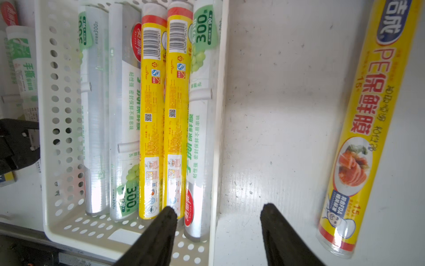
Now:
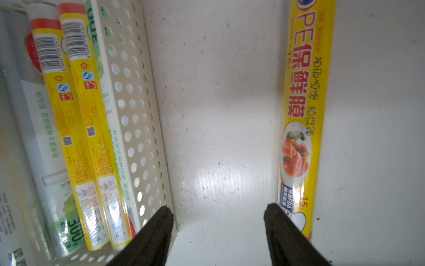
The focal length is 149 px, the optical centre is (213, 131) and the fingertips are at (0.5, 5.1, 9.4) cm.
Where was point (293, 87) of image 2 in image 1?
[361, 107]
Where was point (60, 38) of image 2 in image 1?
[162, 32]
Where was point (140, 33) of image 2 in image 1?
[227, 40]
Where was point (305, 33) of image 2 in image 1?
[381, 64]
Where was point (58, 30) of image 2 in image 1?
[163, 27]
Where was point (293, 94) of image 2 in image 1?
[360, 113]
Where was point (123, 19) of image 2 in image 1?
[223, 27]
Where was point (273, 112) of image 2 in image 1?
[330, 127]
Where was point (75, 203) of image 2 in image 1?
[138, 173]
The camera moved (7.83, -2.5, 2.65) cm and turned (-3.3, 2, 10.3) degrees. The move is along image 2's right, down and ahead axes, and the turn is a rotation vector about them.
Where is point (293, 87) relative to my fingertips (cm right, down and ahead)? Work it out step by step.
In image 1: (361, 107)
Lens distortion: small
With the camera's turn undone = (361, 107) rotated by (3.3, -2, -10.3) degrees = (346, 74)
Disparity in x = 346 − 293 = 53 px
Pixels from centre = 346 − 213 = 133 px
Depth = (focal length × move right − pixels from centre × move ahead) ÷ disparity = (149 × 7.83 − 133 × 2.65) ÷ 53 = (1166.67 − 352.45) ÷ 53 = 814.22 ÷ 53 = 15.4 cm
Right of the camera ≈ 8.3 cm
Down from the camera ≈ -4.2 cm
Offset = (right, down, depth) − fingertips = (8.3, -4.2, 15.4) − (0.5, 5.1, 9.4) = (7.8, -9.3, 6.0) cm
Between the fingers? no
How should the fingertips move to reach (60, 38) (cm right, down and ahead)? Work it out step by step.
In image 1: (162, 32)
Lens distortion: small
With the camera's turn undone = (162, 32) rotated by (3.3, -2, -10.3) degrees = (135, 30)
Disparity in x = 135 − 60 = 75 px
Pixels from centre = 135 − 213 = -78 px
Depth = (focal length × move right − pixels from centre × move ahead) ÷ disparity = (149 × 7.83 − (-78) × 2.65) ÷ 75 = (1166.67 − (-206.7)) ÷ 75 = 1373.37 ÷ 75 = 18.3 cm
Right of the camera ≈ -18.9 cm
Down from the camera ≈ -10.7 cm
Offset = (right, down, depth) − fingertips = (-18.9, -10.7, 18.3) − (0.5, 5.1, 9.4) = (-19.4, -15.8, 8.9) cm
Between the fingers? no
